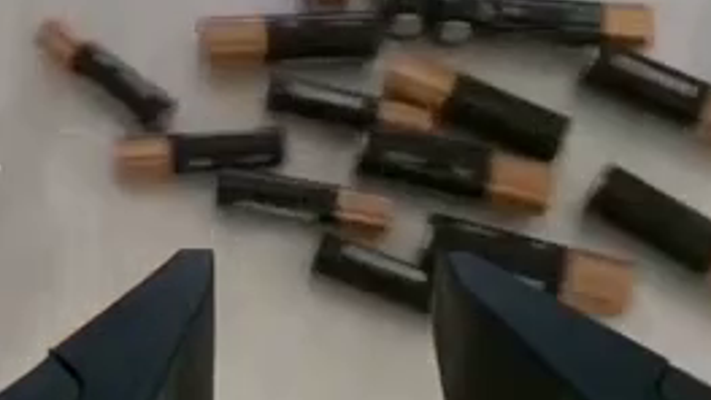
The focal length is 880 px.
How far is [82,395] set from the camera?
6.8 centimetres

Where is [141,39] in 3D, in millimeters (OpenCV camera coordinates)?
(-59, -44, 235)

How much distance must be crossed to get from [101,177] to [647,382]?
0.162m

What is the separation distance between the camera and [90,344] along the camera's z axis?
7.7 cm

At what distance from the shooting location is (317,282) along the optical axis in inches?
8.28

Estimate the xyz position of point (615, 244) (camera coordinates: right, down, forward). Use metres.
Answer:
(0.063, 0.011, 0.233)

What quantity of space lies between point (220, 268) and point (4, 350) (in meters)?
0.052

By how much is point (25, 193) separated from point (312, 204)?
0.070 metres

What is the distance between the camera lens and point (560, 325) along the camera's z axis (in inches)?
3.42

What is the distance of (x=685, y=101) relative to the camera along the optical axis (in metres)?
0.246

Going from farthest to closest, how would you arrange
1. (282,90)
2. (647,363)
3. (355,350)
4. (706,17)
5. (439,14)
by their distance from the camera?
(706,17), (439,14), (282,90), (355,350), (647,363)

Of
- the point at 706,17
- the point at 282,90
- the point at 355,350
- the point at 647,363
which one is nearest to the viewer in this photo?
the point at 647,363

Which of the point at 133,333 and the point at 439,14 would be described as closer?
the point at 133,333

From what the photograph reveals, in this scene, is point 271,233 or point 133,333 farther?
point 271,233

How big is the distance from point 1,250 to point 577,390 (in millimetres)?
159

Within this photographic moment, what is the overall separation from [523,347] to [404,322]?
0.129 meters

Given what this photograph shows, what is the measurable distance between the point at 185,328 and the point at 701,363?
170 millimetres

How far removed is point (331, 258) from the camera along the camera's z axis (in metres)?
0.205

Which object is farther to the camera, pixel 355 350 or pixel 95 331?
pixel 355 350

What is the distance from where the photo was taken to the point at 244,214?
0.215 metres

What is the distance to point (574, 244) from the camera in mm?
230

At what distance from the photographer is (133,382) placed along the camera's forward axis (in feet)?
0.232

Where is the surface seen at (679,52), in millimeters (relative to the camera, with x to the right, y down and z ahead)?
(94, -44, 271)
